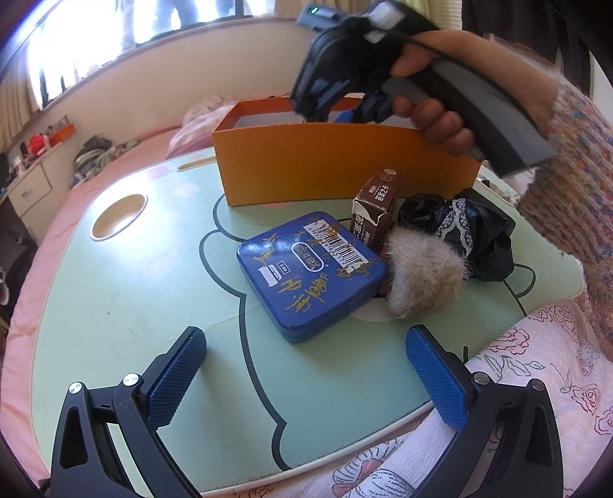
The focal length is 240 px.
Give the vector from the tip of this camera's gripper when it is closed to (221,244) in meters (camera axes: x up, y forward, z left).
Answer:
(0.044, 0.017, 0.055)

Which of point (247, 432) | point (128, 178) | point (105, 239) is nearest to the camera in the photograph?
point (247, 432)

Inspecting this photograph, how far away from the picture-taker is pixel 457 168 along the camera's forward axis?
155 mm

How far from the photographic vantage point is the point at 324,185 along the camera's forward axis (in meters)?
0.168

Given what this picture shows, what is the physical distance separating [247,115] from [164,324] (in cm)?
20.7

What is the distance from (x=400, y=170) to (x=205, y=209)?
0.155 metres

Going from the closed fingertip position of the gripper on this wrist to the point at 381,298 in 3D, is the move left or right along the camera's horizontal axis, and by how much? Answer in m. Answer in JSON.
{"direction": "right", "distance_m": 0.041}

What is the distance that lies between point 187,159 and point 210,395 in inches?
10.85

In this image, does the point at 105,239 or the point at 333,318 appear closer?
the point at 333,318

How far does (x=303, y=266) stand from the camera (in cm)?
11.0

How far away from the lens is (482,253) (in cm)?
10.7

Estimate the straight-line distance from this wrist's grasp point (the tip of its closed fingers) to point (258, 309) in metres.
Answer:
0.029

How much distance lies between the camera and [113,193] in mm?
211

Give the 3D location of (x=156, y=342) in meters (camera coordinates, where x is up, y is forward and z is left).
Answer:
(-0.044, 0.100, 0.078)

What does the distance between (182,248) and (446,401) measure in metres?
0.168

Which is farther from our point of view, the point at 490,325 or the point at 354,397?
the point at 490,325

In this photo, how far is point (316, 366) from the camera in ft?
0.315

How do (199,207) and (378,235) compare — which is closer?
(378,235)

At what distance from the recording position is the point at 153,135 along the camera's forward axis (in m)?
0.821

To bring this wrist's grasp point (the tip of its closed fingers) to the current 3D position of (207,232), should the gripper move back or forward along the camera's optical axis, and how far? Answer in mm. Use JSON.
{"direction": "forward", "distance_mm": 25}

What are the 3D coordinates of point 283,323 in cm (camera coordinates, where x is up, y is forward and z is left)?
(-2.6, 9.3, 0.9)

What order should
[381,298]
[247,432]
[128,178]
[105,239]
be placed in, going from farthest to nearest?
[128,178] → [105,239] → [381,298] → [247,432]

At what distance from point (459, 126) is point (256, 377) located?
177 mm

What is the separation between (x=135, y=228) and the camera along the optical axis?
164mm

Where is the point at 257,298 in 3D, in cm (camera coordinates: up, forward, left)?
(-2.1, 12.0, 2.6)

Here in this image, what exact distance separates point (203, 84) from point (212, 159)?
2.973 feet

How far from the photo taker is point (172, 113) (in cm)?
79.4
